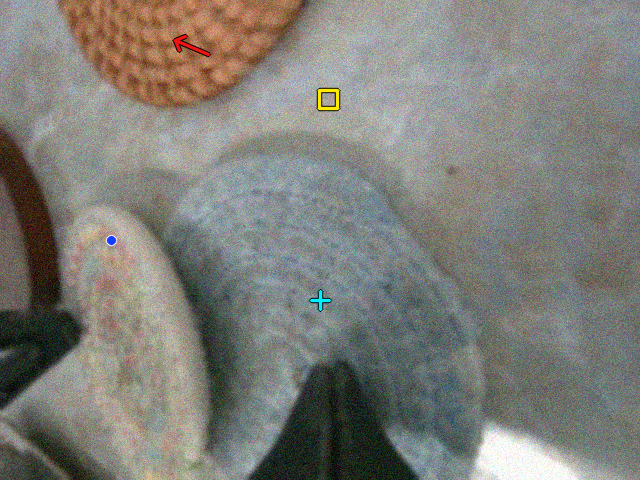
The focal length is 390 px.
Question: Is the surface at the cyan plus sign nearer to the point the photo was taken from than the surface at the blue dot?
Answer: Yes.

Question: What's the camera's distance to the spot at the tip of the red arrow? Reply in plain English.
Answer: Seen from the camera, the spot at the tip of the red arrow lies at a depth of 101 millimetres.

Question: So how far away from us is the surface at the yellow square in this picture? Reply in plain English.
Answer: The distance from the camera to the surface at the yellow square comes out to 88 millimetres.

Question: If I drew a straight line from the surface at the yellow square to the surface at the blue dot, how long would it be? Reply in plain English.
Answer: The distance separating the surface at the yellow square and the surface at the blue dot is roughly 85 millimetres.

